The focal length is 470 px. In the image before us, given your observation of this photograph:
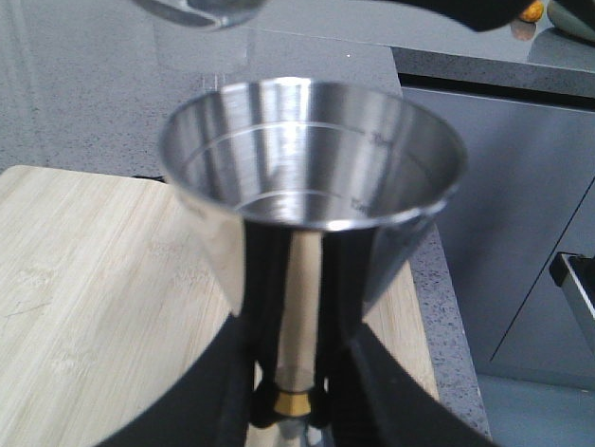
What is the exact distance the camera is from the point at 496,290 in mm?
1011

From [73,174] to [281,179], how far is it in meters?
0.28

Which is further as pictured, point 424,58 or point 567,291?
point 424,58

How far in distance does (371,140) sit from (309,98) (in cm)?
1.5

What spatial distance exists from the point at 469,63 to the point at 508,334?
0.67 m

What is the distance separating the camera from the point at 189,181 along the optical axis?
3.09 inches

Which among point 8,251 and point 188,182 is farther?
point 8,251

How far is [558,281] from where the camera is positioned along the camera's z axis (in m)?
0.50

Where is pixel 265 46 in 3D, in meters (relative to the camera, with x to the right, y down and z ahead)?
(-0.044, -0.247, 0.646)

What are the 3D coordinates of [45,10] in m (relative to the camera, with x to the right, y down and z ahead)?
(-0.361, -0.304, 0.663)

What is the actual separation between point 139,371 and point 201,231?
0.18 meters

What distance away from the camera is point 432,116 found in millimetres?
84

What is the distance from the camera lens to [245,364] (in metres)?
0.09

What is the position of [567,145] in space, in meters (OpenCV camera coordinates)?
(0.452, -0.130, 0.785)

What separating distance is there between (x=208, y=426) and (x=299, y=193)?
4.7 cm

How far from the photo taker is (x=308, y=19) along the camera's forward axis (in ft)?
2.54

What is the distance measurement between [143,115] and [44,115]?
0.09m

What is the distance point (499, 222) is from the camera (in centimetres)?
89.8

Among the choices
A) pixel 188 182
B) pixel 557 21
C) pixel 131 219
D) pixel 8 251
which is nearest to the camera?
pixel 188 182

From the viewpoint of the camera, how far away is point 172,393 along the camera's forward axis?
7.7 cm

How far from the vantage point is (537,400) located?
120.3cm

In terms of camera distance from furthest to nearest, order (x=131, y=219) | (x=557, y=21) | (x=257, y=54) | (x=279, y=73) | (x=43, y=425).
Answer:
(x=557, y=21) → (x=257, y=54) → (x=279, y=73) → (x=131, y=219) → (x=43, y=425)

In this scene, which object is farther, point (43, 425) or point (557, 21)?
point (557, 21)
